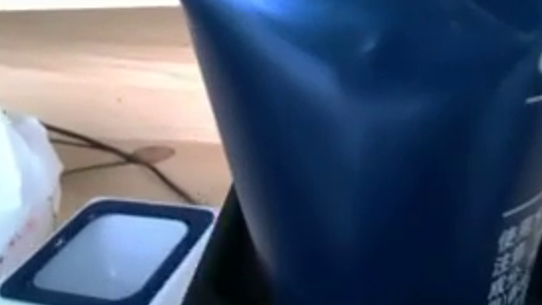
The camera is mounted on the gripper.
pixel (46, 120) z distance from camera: 29.2 in
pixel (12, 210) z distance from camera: 19.6 in
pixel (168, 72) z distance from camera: 26.2 in
